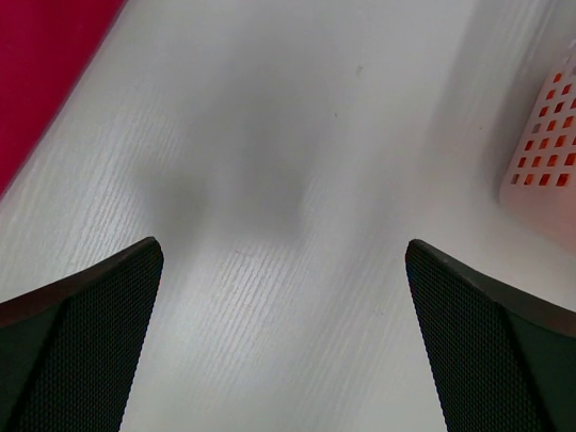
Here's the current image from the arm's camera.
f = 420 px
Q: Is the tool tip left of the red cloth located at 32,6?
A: no
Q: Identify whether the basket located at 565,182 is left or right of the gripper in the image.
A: Should be right.
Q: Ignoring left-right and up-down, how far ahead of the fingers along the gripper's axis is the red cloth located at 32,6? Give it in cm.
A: That'd be 10.1 cm.
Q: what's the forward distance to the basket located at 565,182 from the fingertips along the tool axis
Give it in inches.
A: About 1.9 in, forward only.
